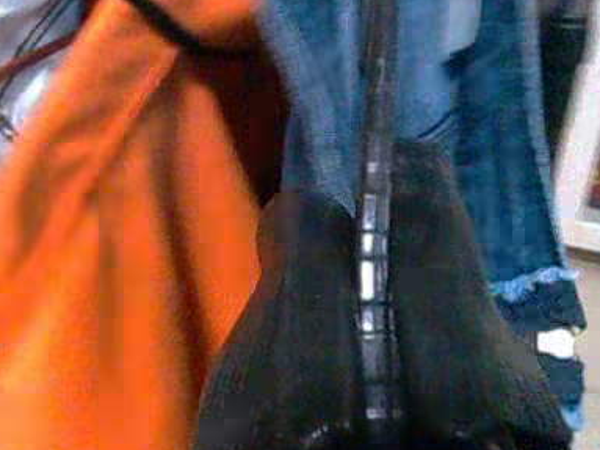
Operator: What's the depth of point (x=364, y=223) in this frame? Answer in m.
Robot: 0.073 m.
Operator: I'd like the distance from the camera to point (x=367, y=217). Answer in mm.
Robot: 74 mm.
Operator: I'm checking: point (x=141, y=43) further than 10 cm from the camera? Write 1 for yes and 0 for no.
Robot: 1
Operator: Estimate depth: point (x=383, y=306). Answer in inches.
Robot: 2.6 in.
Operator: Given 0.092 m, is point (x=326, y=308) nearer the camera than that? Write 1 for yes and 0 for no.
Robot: 1
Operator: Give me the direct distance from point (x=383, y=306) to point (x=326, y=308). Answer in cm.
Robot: 0.6 cm.
